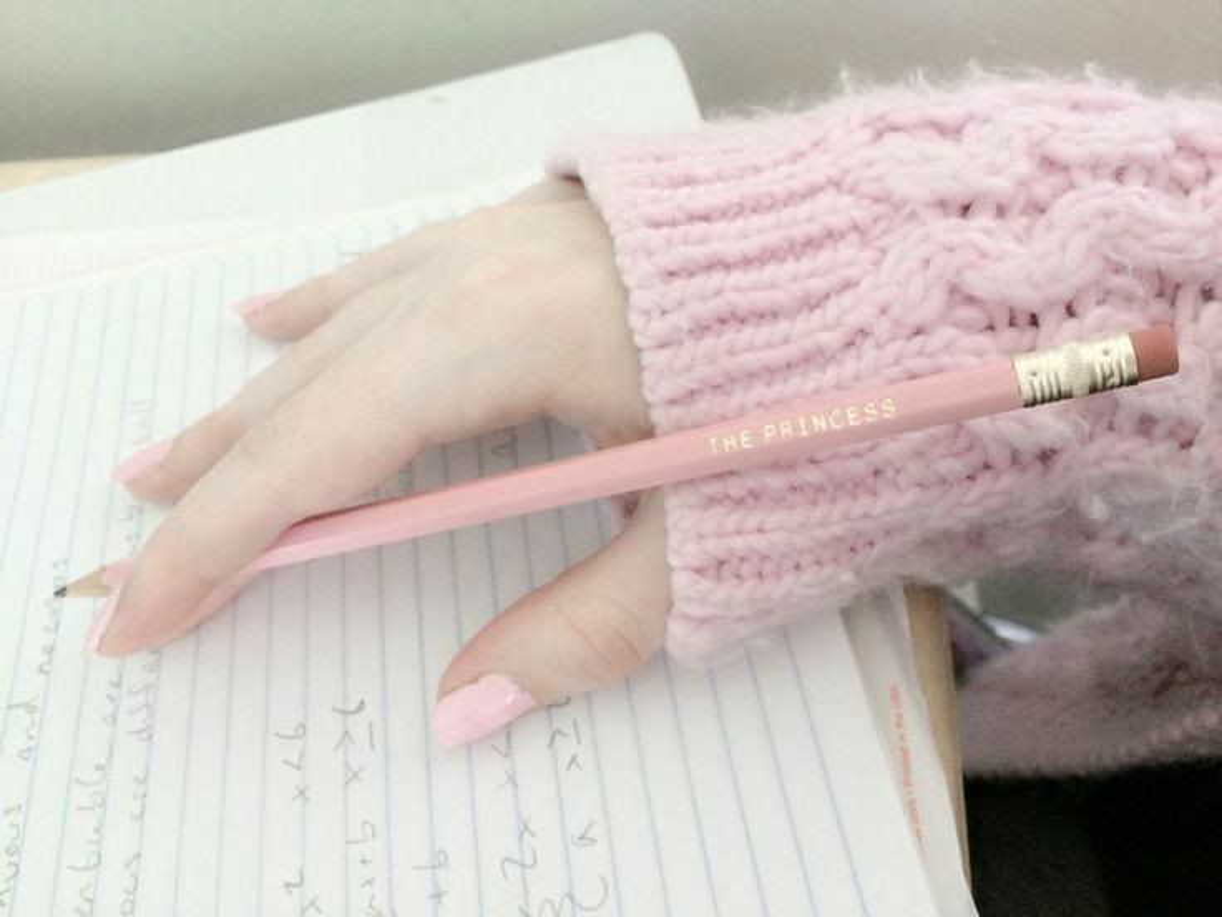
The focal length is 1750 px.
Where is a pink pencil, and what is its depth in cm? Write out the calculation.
Location: (724, 451)
Opposite edges: (60, 592), (1173, 343)
Size in pixels = √((1173 − 60)² + (592 − 343)²) = 1141 px
Actual size ≈ 18.0 cm
Distance = focal length × actual size / size in pixels = 1750 × 18.0 / 1141 = 27.6 cm
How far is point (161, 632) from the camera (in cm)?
30.1
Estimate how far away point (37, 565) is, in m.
0.32
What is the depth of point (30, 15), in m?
0.40
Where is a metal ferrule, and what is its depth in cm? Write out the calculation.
Location: (1076, 369)
Opposite edges: (1018, 381), (1136, 356)
Size in pixels = √((1136 − 1018)² + (381 − 356)²) = 121 px
Actual size ≈ 1.8 cm
Distance = focal length × actual size / size in pixels = 1750 × 1.8 / 121 = 26.0 cm
